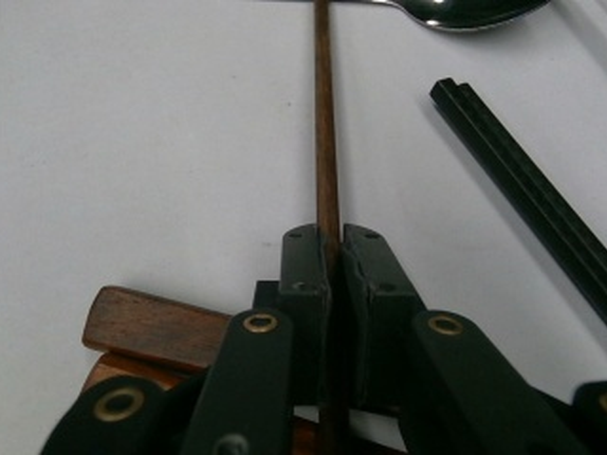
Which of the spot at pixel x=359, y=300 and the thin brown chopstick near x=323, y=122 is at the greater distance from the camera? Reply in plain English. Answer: Of the two, the spot at pixel x=359, y=300 and the thin brown chopstick near x=323, y=122, the farther is the thin brown chopstick near x=323, y=122.
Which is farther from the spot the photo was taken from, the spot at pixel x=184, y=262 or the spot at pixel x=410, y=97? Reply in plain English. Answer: Out of the spot at pixel x=184, y=262 and the spot at pixel x=410, y=97, the one further from the camera is the spot at pixel x=410, y=97.
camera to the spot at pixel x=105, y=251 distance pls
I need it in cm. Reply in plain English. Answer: The range from the camera to the spot at pixel x=105, y=251 is 11.6 cm.
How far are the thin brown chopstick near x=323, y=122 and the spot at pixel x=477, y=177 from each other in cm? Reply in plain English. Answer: The Euclidean distance from the thin brown chopstick near x=323, y=122 to the spot at pixel x=477, y=177 measures 4.9 cm.
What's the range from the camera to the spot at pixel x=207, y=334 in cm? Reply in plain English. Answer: The spot at pixel x=207, y=334 has a depth from the camera of 9.7 cm.
